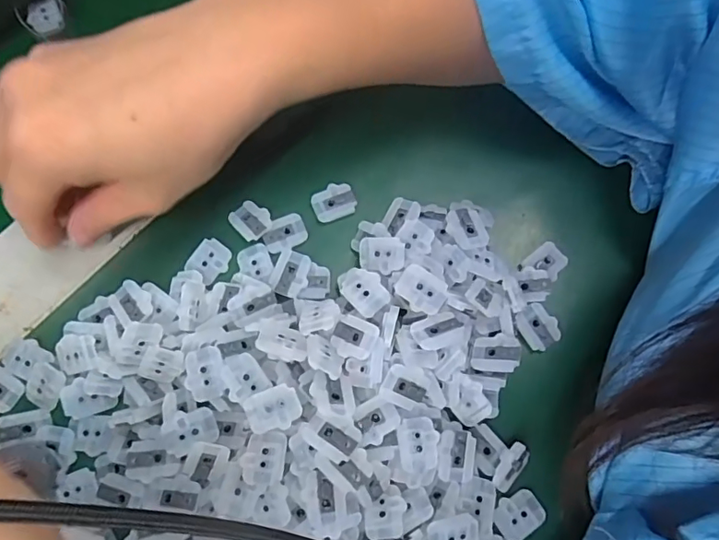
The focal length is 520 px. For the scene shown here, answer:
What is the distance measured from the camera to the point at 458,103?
27.6 cm

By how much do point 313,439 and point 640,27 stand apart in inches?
8.42

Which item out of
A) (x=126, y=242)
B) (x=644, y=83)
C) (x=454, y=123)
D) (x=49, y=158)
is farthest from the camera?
(x=454, y=123)

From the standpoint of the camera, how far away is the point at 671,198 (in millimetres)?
231

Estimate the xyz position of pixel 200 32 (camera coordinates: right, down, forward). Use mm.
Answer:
(-57, -84, 188)

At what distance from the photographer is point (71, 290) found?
0.246 metres

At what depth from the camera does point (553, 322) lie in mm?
248

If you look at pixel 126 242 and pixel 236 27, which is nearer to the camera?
pixel 236 27

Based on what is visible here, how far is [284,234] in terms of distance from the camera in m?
0.257

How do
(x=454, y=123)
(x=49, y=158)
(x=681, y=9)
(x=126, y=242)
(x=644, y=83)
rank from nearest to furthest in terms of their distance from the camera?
(x=49, y=158) → (x=681, y=9) → (x=644, y=83) → (x=126, y=242) → (x=454, y=123)

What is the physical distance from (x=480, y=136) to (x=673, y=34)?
0.096m

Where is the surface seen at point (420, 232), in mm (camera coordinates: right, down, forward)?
(28, -17, 242)

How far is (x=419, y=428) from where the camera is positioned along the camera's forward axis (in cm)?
21.3

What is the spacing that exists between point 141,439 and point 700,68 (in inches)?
10.78

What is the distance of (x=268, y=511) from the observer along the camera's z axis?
203 millimetres

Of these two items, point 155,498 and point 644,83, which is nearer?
point 155,498

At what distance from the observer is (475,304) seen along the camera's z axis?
223 millimetres

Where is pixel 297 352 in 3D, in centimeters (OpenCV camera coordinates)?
(-2.6, 3.4, 21.0)

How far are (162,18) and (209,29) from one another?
0.021 m

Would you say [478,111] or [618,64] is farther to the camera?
[478,111]

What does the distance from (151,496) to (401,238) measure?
155 mm

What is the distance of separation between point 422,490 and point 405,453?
2.2cm

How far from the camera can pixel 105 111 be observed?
176 millimetres
